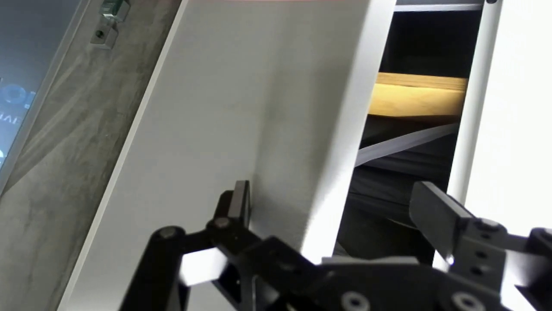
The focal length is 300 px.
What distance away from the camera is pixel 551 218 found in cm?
35.5

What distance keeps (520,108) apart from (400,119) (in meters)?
0.22

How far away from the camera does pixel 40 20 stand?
1255 mm

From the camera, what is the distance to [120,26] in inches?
49.47

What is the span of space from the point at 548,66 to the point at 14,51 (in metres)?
1.66

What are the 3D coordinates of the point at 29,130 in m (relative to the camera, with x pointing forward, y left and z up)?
(1.287, 1.054, 0.108)

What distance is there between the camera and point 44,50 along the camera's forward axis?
1.30 m

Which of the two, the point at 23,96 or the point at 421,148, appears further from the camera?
the point at 23,96

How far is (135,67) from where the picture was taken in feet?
3.79

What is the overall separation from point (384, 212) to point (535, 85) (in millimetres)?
340

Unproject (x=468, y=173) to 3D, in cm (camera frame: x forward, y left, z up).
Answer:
(40.7, -27.2, -2.6)

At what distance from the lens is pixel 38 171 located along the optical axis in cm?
119.7

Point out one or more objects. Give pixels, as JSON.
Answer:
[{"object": "door", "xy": [215, 107]}]

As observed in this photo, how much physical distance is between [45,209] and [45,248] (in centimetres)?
14.5

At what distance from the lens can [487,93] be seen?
1.382 feet

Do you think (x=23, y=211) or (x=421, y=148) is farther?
(x=23, y=211)

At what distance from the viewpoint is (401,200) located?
61.3 cm

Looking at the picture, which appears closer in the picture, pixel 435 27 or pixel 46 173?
pixel 435 27
